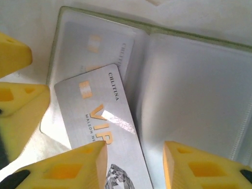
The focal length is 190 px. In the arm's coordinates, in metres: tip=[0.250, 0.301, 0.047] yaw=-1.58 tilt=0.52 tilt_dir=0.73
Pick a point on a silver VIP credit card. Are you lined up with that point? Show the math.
Silver VIP credit card: pixel (100, 115)
Spot straight below the gripper: (154, 127)
Error right in the image: about -0.034 m
Error up in the image: about 0.009 m
Image right, in the arm's axes = (cos(yaw), sin(yaw)) = (cos(-1.58), sin(-1.58)) = (-0.009, -1.000)
Image up, in the arm's axes = (-sin(yaw), cos(yaw)) = (1.000, -0.009)
Move = error right * image right + error up * image up = -0.034 * (-0.009, -1.000) + 0.009 * (1.000, -0.009) = (0.009, 0.034) m
Goal = tip + move = (0.250, 0.301) + (0.009, 0.034) = (0.259, 0.335) m
Length of the move = sqrt(0.009^2 + 0.034^2) = 0.035 m
Lined up (within 0.02 m)? 0.035 >= 0.02, so no
